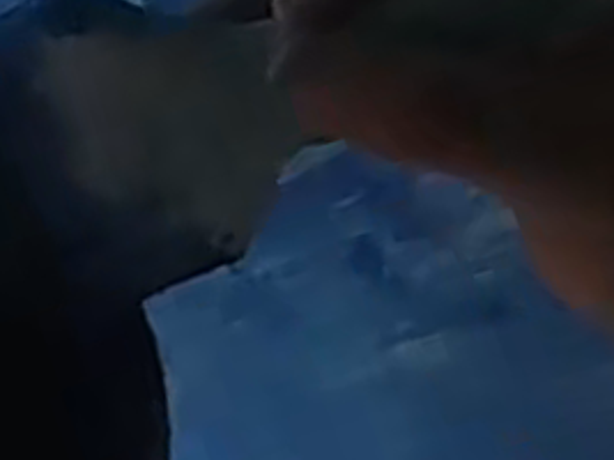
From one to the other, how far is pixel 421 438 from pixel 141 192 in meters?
0.349

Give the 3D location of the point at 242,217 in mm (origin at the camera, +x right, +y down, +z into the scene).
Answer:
(-13, -3, 300)

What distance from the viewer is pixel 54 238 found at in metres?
0.304

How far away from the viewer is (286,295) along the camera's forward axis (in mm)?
614

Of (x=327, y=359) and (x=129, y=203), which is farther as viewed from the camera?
(x=327, y=359)

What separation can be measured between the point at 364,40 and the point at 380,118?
15 millimetres

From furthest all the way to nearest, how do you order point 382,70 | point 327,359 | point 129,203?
1. point 327,359
2. point 129,203
3. point 382,70

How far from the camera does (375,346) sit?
609 millimetres

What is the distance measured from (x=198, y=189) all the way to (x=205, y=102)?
22 millimetres

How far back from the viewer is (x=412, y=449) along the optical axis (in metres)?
0.627

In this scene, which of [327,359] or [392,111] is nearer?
[392,111]

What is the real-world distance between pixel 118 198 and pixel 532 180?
83mm

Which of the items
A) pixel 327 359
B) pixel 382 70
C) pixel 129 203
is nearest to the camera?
pixel 382 70

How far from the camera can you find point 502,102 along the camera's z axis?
0.264m

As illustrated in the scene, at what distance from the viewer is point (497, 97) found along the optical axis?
0.868 ft

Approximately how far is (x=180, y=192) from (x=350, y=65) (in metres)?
0.051

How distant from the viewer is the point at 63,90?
28.0cm

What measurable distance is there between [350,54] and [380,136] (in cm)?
1.6

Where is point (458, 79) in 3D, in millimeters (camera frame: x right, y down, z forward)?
(27, -27, 263)

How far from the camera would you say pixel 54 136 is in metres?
0.286

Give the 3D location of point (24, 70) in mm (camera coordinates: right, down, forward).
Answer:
(-54, -31, 278)

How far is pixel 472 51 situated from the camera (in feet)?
0.860

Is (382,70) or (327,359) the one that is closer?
(382,70)
